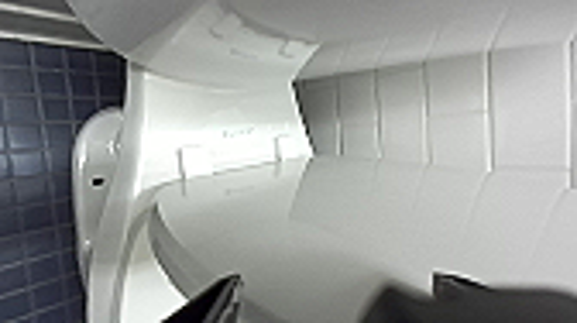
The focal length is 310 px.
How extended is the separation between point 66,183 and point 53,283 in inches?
8.12

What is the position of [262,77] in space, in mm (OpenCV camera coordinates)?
(-27, -118, 392)

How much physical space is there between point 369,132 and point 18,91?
0.689 metres

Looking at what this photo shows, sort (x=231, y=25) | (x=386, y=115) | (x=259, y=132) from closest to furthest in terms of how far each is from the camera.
(x=231, y=25)
(x=259, y=132)
(x=386, y=115)

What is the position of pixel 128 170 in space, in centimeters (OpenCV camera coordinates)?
(-16.4, 0.0, 32.6)

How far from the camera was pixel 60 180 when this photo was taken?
64.6 centimetres

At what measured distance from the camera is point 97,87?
704 millimetres

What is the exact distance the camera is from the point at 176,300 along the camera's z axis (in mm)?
329

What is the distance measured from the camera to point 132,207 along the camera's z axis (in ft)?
1.040

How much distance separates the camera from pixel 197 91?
0.382 meters

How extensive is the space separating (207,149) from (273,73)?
12.4cm

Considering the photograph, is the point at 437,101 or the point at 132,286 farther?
the point at 437,101

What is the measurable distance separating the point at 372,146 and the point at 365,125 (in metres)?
0.041

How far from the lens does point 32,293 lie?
0.608m

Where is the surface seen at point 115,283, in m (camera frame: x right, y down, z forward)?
(-0.168, 0.113, 0.305)

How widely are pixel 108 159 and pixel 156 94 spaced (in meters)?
0.420

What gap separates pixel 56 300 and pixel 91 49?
551 mm

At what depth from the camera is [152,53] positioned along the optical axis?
0.298m

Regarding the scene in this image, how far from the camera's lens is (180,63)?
32.2 centimetres

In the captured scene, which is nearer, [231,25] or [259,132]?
[231,25]

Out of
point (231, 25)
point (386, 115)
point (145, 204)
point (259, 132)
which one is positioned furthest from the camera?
point (386, 115)

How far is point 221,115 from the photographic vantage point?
1.321 ft

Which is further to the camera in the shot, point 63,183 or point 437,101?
point 63,183
